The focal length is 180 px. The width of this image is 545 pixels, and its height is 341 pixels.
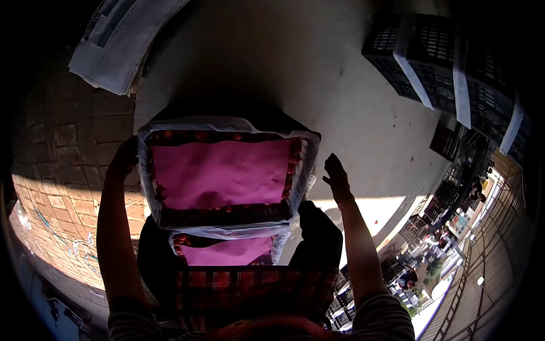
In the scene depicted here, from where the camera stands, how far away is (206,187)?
49.8 cm

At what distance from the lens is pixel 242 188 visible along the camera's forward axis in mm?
541

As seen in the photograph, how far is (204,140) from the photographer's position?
16.22 inches

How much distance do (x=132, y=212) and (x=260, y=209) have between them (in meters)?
0.72

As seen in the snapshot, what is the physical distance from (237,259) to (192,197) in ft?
1.14

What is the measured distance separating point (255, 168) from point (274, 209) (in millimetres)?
216

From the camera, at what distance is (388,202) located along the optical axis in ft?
4.81

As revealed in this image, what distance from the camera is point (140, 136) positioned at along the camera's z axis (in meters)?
0.32

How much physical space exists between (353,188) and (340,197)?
86.1 cm

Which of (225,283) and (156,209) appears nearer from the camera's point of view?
(225,283)

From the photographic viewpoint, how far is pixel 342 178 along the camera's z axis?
42.0 cm

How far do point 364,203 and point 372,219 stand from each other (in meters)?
0.40

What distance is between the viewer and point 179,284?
13.80 inches

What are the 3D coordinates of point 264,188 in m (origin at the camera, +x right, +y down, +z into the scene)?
(-0.019, 0.037, 0.559)

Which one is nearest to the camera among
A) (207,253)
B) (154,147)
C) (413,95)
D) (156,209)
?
(154,147)

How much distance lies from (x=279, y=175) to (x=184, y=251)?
1.546 ft

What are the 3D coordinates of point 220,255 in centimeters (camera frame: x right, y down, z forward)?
(-19.9, 30.8, 62.4)

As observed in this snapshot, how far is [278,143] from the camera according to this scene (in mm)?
483

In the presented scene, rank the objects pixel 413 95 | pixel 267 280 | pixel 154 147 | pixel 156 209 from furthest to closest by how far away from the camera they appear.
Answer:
1. pixel 413 95
2. pixel 156 209
3. pixel 267 280
4. pixel 154 147

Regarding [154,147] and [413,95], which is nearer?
[154,147]

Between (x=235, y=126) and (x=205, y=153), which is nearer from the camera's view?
(x=235, y=126)

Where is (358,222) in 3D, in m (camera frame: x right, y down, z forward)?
(0.200, 0.104, 0.354)

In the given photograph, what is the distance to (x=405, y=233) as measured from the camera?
7.031 ft
